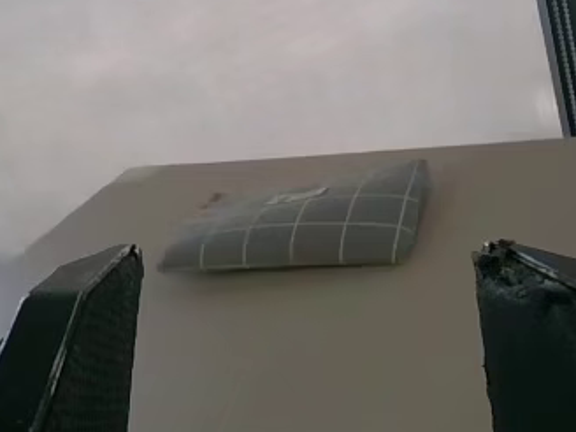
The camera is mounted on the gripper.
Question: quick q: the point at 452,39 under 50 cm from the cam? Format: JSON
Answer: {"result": false}

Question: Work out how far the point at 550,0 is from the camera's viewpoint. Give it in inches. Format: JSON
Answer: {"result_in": 26.9}

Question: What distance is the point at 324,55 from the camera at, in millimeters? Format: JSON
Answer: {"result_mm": 860}

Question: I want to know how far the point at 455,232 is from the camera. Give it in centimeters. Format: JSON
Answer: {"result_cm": 52.6}

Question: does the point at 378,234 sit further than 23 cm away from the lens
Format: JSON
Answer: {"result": true}

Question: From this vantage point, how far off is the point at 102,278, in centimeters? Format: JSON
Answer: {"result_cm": 8.2}

